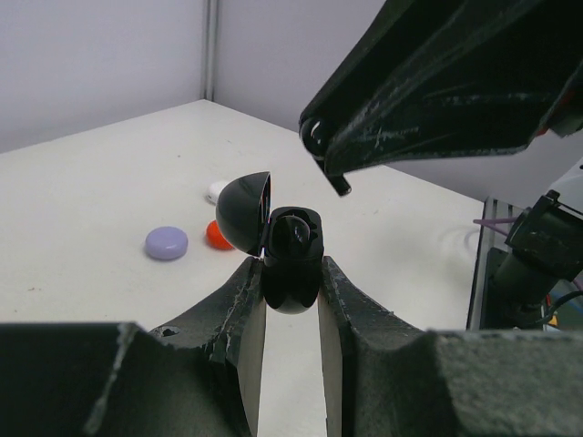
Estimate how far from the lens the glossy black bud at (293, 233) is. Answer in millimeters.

Roughly 121 mm.

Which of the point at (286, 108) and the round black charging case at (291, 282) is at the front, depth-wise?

The round black charging case at (291, 282).

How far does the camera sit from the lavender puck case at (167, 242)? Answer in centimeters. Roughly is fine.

Roughly 42 cm.

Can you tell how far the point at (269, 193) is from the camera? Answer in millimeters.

Roughly 133 mm.

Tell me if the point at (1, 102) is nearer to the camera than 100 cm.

Yep.

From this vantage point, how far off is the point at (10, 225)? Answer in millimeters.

Roughly 424 mm.

